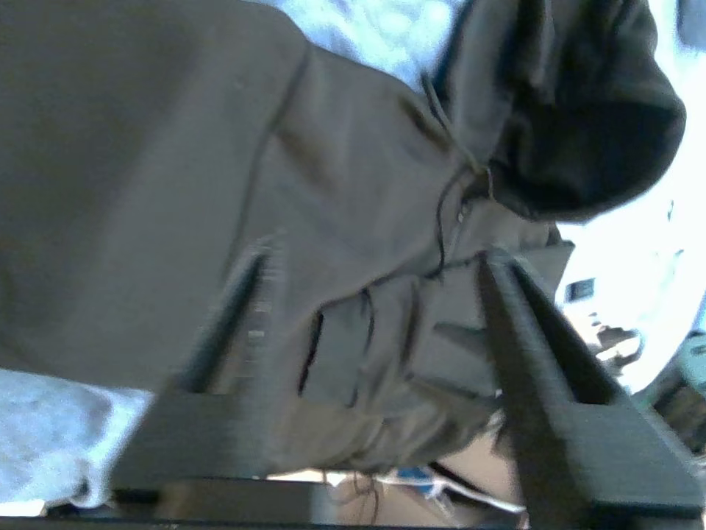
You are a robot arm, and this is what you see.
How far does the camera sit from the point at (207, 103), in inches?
~9.5 inches.
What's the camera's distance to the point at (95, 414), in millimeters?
~258 millimeters.
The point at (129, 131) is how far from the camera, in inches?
~8.9 inches.
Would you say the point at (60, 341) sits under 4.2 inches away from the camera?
No.
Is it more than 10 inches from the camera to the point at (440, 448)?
Yes.
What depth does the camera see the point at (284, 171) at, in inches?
~11.5 inches.
